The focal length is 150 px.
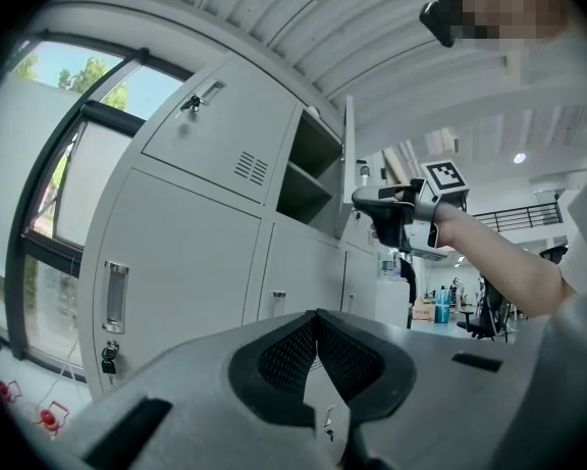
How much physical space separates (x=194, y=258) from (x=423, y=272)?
6.285 m

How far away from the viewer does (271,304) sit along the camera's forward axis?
0.313 meters

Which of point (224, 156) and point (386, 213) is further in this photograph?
point (224, 156)

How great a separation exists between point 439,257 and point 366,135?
1.694 m

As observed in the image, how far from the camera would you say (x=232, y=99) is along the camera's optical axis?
30.0cm

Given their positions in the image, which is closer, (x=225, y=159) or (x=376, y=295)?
(x=225, y=159)

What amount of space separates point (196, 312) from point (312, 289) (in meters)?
0.271

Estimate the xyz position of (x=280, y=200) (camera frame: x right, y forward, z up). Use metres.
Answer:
(-0.062, 0.724, 0.165)

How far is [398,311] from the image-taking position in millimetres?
757

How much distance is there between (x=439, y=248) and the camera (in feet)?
0.576

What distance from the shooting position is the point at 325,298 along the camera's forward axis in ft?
1.371

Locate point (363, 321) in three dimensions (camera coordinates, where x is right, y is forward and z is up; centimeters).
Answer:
(4.5, 8.7, -5.8)

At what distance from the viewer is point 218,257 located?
0.264m

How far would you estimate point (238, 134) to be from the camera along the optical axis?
309 millimetres

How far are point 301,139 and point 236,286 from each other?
61.4 cm

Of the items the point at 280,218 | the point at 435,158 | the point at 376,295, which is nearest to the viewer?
the point at 280,218

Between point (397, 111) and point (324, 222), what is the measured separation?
153.7cm

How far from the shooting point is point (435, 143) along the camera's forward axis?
118.76 inches

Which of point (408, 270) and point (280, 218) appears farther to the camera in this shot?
point (408, 270)

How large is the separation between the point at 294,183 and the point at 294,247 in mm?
293

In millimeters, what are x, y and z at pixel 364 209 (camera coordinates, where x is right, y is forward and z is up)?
(134, 272, 49)

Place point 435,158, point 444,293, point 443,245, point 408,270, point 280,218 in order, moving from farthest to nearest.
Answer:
1. point 435,158
2. point 444,293
3. point 408,270
4. point 280,218
5. point 443,245

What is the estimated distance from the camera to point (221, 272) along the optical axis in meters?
0.264
